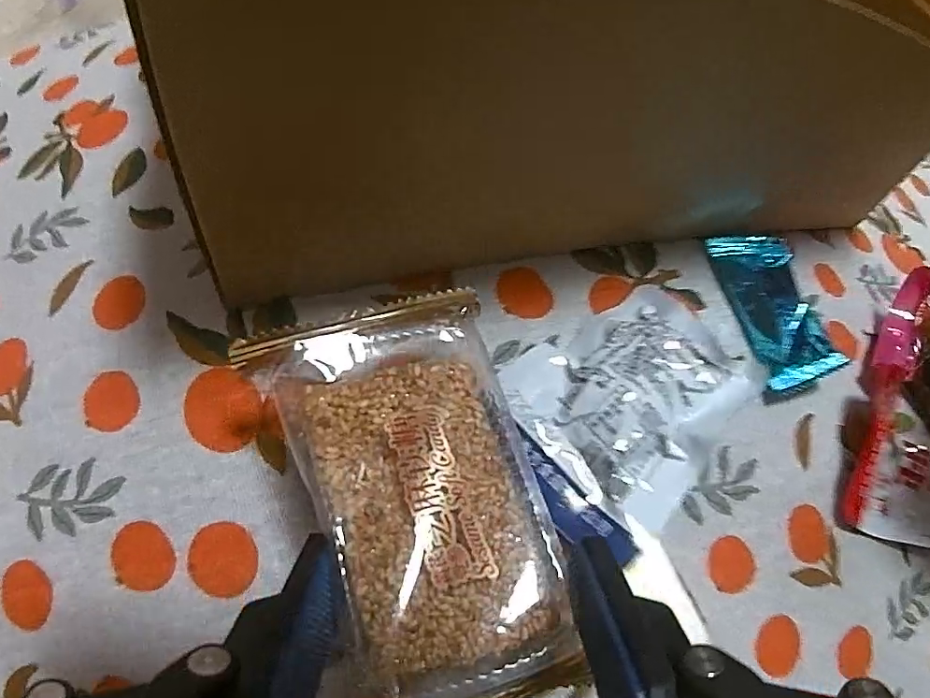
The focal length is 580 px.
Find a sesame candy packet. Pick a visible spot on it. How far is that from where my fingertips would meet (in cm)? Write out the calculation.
Where the fingertips would meet: at (459, 553), depth ≈ 13.1 cm
Sesame candy packet: at (414, 492), depth ≈ 11.7 cm
Forward = object depth - fingertip depth = 11.7 - 13.1 = -1.4 cm
Right of the fingertips ≈ -0.9 cm
Down from the fingertips ≈ -1.7 cm
Distance = √(forward² + right² + down²) = √((-1.4)² + (-0.9)² + (-1.7)²) = 2.4 cm
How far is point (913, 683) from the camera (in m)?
0.156
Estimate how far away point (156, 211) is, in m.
0.184
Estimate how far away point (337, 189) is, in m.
0.135
